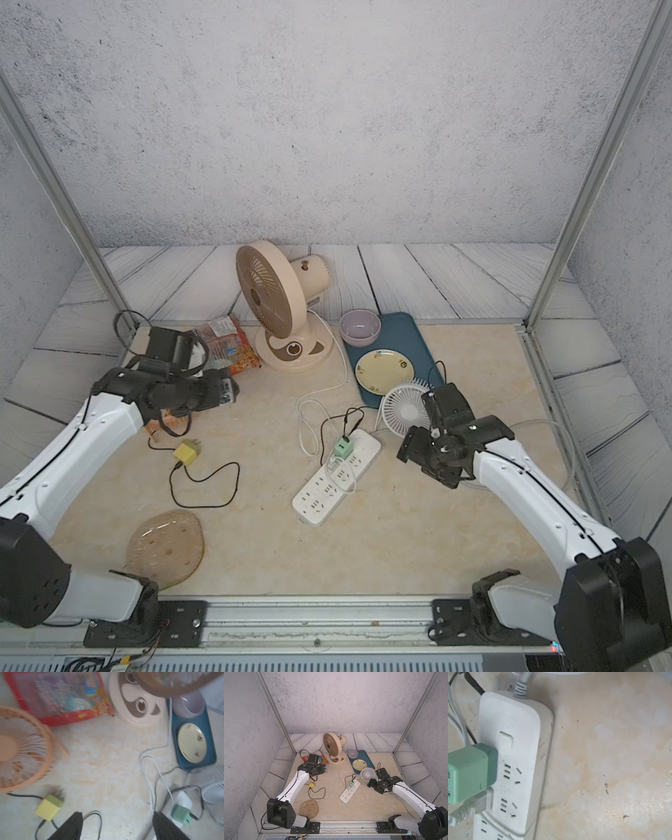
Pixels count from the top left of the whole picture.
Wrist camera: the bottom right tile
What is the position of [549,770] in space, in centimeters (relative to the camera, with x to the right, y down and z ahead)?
(-0.9, 1.5, 23.3)

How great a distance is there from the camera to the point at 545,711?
193mm

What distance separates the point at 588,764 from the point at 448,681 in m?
0.21

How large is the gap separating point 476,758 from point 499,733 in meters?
0.03

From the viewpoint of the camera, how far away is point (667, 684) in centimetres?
14.0

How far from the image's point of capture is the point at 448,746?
0.32 metres

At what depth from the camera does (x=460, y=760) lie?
19.5cm

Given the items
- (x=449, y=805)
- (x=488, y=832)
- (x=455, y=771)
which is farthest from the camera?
(x=449, y=805)

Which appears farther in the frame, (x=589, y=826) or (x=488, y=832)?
(x=488, y=832)

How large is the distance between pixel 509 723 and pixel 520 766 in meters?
0.04

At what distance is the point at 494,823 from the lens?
257 mm

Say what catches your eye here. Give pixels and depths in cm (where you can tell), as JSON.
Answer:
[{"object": "mint-green cube adapter", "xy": [464, 772], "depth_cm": 19.4}, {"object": "white cord", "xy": [478, 802]}]

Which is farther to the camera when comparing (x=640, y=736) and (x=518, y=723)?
(x=518, y=723)

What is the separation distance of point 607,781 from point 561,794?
0.198 feet

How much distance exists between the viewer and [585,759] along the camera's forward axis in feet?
0.67

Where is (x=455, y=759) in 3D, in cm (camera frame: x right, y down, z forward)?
(-8.7, 0.1, 19.5)

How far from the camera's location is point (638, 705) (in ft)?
0.52

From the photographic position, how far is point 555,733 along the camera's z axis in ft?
0.70
